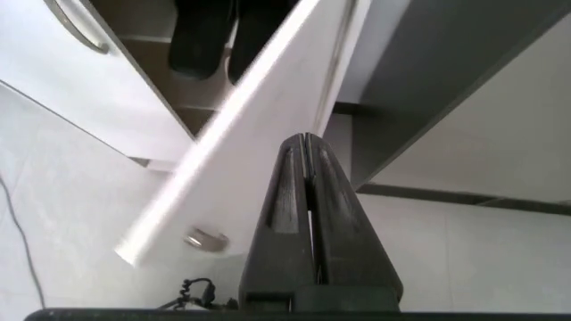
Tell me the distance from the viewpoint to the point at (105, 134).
30.4 inches
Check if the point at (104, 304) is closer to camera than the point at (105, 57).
no
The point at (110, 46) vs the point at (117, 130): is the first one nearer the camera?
yes
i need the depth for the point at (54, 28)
14.5 inches
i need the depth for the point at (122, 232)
39.1 inches
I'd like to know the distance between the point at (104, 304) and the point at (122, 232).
9.1 inches
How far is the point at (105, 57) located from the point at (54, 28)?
2.5 inches
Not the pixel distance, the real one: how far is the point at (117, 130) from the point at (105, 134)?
2.5 inches
